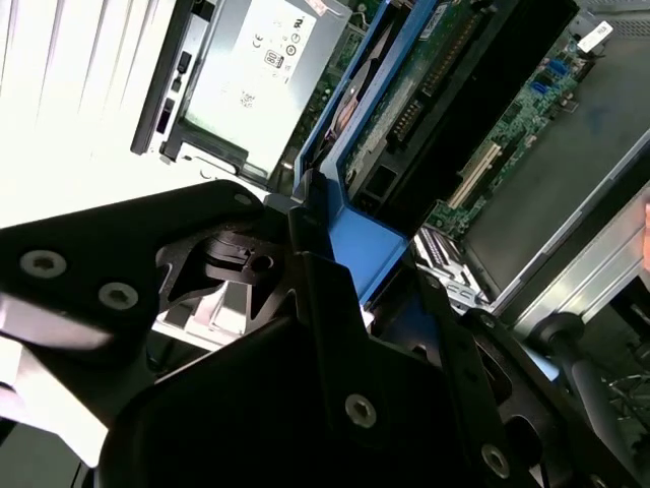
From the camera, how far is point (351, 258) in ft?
0.427

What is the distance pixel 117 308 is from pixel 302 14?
0.255 metres

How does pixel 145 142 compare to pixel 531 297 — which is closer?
pixel 145 142

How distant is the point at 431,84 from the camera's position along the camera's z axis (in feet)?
0.386

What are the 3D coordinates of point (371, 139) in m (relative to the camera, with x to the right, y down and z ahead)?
(0.016, -0.035, 0.140)

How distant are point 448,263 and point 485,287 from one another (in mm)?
43

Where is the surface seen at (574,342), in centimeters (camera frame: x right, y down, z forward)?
(36.6, 14.6, 58.1)

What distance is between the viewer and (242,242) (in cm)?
10.5

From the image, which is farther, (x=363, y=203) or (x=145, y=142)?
(x=145, y=142)

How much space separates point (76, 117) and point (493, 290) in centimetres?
48.0

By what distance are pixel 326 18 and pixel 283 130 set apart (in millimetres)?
80

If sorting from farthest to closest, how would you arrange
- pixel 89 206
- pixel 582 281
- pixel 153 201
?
pixel 582 281, pixel 89 206, pixel 153 201

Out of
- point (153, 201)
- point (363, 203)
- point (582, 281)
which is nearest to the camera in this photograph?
point (153, 201)

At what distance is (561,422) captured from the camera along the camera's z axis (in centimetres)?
9.3

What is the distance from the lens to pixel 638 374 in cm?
169.4

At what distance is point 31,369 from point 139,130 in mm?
256

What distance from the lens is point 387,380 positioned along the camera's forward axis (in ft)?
0.268

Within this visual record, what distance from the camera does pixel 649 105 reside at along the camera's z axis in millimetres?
322

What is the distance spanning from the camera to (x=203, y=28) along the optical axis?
0.258 m

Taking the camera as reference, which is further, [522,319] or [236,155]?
[522,319]

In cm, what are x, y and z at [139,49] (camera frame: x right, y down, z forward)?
(-19.0, -19.9, 41.2)

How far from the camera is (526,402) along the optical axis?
10.2 cm

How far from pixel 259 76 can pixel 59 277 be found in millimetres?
248
